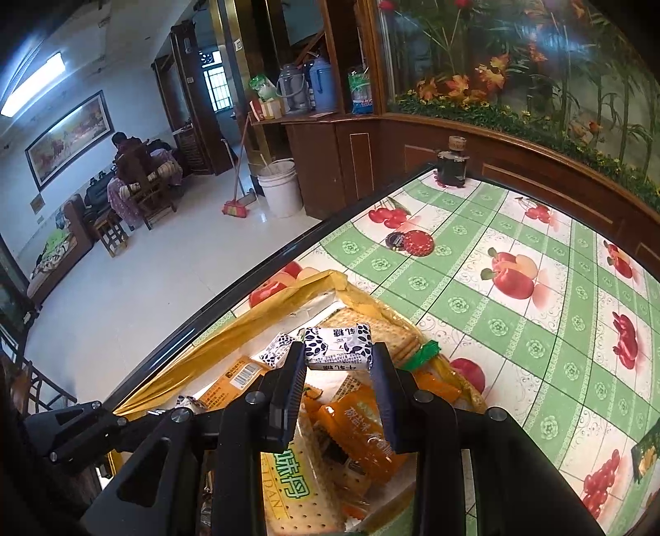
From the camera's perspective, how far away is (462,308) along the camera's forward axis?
0.238m

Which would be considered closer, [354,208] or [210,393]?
[210,393]

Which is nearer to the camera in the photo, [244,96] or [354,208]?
[354,208]

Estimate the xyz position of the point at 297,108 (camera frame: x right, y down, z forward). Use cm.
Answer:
(-23.7, -106.6, 125.9)

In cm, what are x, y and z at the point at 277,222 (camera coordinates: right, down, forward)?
(-44.8, -46.9, 184.6)

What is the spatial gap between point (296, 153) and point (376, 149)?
53.9 cm

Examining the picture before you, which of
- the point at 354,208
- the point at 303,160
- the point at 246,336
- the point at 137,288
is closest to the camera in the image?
the point at 246,336

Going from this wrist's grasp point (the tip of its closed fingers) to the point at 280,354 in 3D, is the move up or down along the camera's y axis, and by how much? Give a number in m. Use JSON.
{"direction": "down", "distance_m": 0.025}

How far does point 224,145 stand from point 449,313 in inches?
148.99

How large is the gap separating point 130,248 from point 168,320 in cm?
161.7

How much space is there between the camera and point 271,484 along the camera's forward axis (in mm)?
110

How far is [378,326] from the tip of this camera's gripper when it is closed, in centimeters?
7.0

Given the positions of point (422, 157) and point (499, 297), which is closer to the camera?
point (499, 297)

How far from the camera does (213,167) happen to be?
301.4 cm

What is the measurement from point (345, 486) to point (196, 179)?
4169 mm

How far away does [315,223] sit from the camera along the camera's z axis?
1747 mm

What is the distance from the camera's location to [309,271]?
29.9 cm

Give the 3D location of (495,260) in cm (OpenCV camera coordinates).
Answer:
(20.1, -3.0, 27.7)

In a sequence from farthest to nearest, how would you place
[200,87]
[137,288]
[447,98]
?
[200,87], [137,288], [447,98]

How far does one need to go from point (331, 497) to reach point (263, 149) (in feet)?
7.016

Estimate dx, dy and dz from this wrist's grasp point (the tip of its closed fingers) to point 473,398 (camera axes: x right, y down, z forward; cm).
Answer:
(9.3, 4.3, 1.5)

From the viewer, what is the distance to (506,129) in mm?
744

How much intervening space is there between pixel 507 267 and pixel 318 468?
29.7 centimetres

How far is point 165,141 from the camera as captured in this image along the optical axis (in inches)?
128.23

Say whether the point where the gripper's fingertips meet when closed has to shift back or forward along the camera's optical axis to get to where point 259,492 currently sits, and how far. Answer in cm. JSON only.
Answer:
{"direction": "back", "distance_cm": 8.4}

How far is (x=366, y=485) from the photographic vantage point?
0.117m

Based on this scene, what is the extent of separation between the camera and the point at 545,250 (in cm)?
27.4
